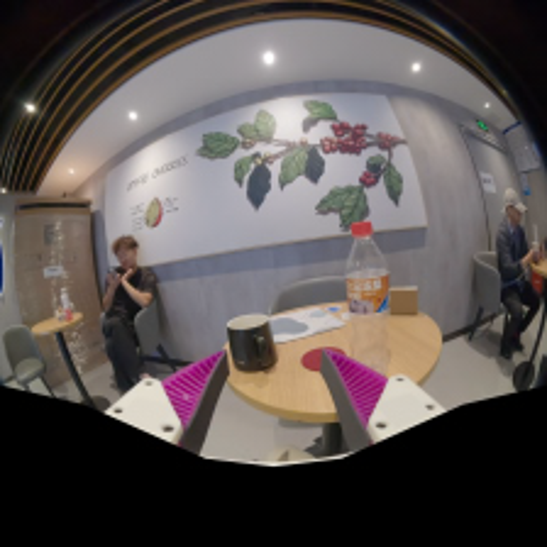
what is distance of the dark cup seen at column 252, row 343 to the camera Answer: 40.4 cm.
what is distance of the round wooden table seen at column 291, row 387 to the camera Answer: 34.0 cm.
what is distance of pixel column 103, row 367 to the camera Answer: 182.5 cm.
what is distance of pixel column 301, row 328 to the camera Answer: 60.4 cm.
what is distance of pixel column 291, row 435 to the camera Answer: 92.8 cm.
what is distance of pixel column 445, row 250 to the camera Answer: 136.1 cm.
